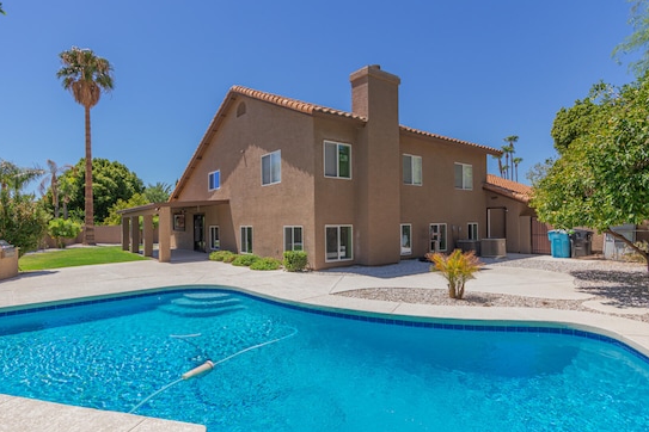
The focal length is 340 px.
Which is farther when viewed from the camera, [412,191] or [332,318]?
[412,191]

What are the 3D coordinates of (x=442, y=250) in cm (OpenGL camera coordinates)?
(694, -199, -2017)

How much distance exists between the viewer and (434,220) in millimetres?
19669

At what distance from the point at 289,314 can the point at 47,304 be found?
6.82m

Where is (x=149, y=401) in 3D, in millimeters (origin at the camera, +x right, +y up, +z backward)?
(-2607, -2768, -5010)

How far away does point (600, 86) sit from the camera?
18.3 m

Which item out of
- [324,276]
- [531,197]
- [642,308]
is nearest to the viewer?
[642,308]

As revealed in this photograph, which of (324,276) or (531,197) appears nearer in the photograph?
(324,276)

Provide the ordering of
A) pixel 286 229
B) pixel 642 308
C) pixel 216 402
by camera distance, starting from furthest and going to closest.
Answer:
1. pixel 286 229
2. pixel 642 308
3. pixel 216 402

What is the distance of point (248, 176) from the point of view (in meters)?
19.0

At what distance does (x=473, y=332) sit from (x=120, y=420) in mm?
6721

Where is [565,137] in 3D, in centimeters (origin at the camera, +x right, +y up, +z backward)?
(1631, 531, -2347)

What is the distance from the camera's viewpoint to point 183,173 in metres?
25.9

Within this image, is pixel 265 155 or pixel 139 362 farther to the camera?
pixel 265 155

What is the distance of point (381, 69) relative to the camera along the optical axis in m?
16.2

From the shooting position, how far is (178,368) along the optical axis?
6.12 meters

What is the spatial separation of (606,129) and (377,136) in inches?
338

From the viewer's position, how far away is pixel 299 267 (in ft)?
48.9

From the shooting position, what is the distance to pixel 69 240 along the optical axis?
33.5 m

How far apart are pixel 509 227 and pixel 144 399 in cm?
2311

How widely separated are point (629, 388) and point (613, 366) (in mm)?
716

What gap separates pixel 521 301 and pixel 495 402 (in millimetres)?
5070

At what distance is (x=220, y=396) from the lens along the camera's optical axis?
17.2ft
